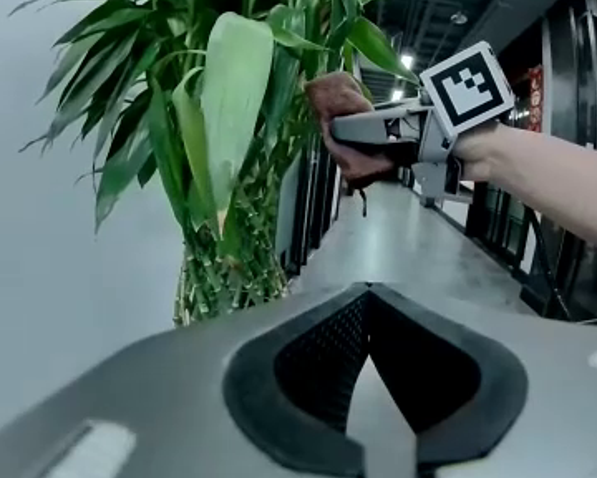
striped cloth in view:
N
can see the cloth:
Y
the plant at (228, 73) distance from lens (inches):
6.1
